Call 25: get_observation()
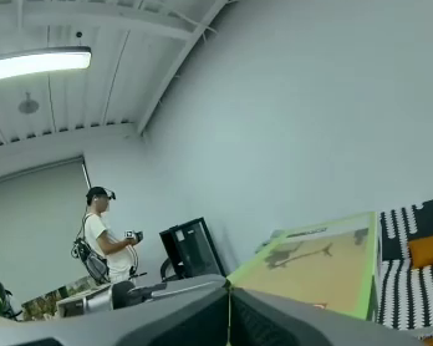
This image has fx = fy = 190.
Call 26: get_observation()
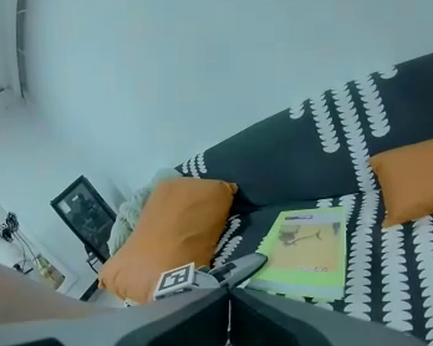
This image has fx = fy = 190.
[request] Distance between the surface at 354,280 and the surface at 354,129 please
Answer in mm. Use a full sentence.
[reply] The direct distance between the surface at 354,280 and the surface at 354,129 works out to 351 mm.
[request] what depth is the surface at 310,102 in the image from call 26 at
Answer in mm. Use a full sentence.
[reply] The surface at 310,102 in the image from call 26 appears at a camera distance of 475 mm.
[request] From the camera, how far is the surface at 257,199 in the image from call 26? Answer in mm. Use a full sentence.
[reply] The range from the camera to the surface at 257,199 in the image from call 26 is 651 mm.
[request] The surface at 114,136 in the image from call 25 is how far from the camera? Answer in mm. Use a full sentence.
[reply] The photo places the surface at 114,136 in the image from call 25 at a depth of 2623 mm.
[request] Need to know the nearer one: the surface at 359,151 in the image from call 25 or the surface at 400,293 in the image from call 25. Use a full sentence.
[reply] The nearer to the camera, of the surface at 359,151 in the image from call 25 and the surface at 400,293 in the image from call 25, is the surface at 400,293 in the image from call 25.
